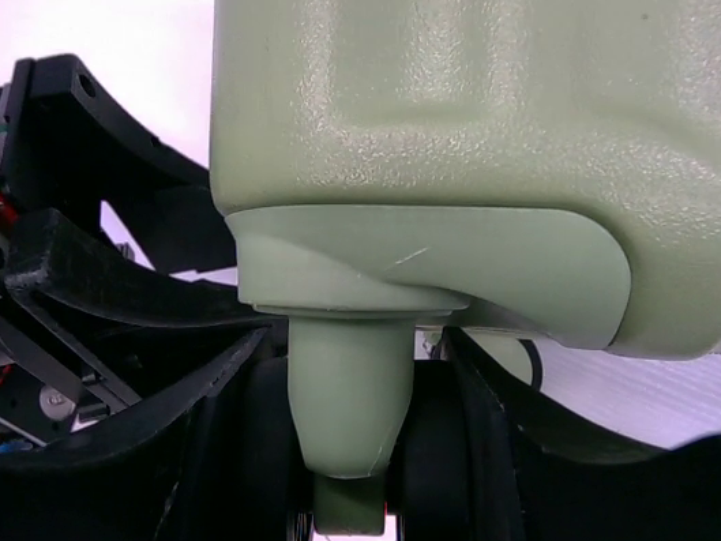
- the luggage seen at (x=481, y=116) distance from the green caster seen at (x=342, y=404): 54 millimeters
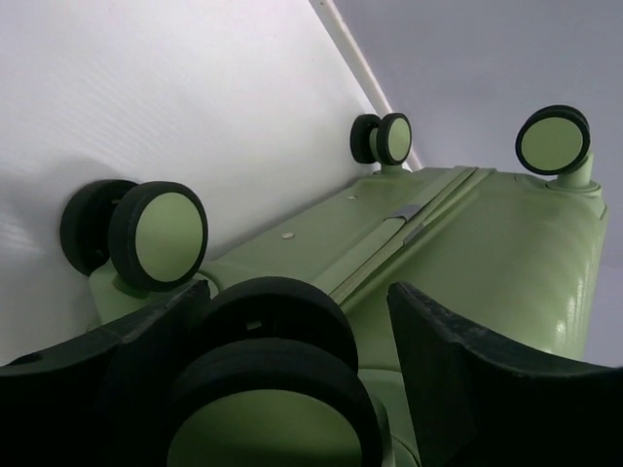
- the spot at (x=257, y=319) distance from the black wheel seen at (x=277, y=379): 32 millimeters
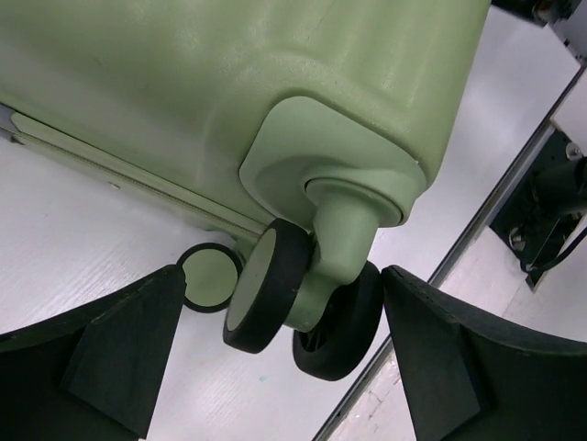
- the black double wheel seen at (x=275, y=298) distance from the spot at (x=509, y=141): 479 millimeters
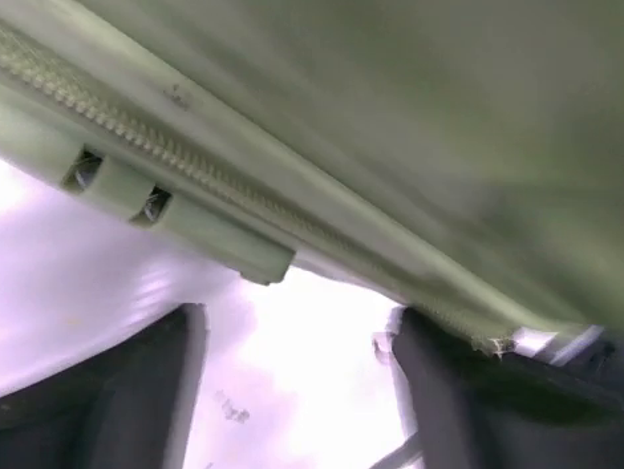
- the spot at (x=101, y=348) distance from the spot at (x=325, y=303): 114 millimeters
